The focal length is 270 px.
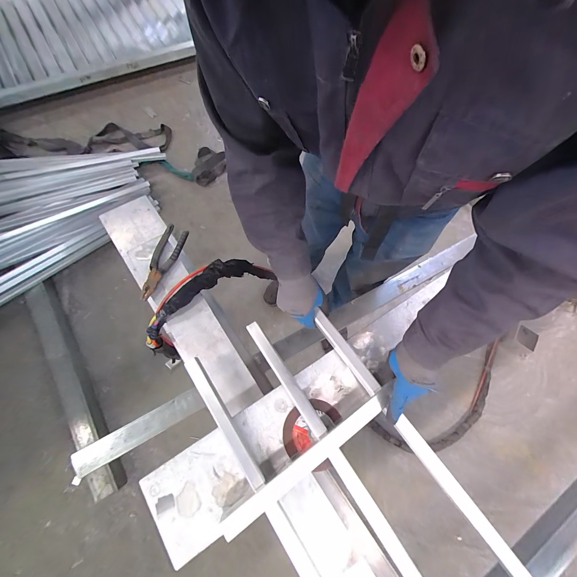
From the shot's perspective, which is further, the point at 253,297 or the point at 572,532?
the point at 253,297

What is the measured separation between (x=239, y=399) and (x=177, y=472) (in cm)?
16.1

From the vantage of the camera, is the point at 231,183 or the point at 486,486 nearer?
the point at 231,183

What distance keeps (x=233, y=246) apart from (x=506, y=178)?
1.23m

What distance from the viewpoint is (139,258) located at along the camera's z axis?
26.89 inches

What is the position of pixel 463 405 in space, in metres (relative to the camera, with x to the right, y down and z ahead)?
(0.786, 0.527, 1.220)

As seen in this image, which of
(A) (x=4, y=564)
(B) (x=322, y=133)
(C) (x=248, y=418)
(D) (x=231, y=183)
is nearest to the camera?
(B) (x=322, y=133)

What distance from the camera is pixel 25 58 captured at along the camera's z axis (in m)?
0.42

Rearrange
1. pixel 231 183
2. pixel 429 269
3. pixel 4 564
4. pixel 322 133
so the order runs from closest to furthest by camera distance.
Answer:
pixel 322 133 → pixel 231 183 → pixel 429 269 → pixel 4 564

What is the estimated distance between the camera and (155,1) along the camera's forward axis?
70.3cm

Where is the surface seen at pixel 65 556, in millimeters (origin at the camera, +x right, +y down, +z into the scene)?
(-838, 1006, 1020)

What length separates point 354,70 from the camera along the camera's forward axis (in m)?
0.20

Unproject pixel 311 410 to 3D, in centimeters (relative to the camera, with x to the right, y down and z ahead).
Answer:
(4.3, 23.2, 51.7)

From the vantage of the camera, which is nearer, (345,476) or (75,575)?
(345,476)

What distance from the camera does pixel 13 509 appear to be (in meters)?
1.06

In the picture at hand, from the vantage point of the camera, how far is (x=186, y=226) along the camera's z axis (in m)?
1.44

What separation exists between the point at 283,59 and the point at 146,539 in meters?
1.53

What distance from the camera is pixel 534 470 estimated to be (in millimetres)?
1160

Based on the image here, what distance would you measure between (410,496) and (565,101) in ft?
4.66

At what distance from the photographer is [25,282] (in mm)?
1502

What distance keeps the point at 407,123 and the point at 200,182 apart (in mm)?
1474

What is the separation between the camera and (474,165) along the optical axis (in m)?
0.23

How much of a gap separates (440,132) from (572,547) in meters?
1.05
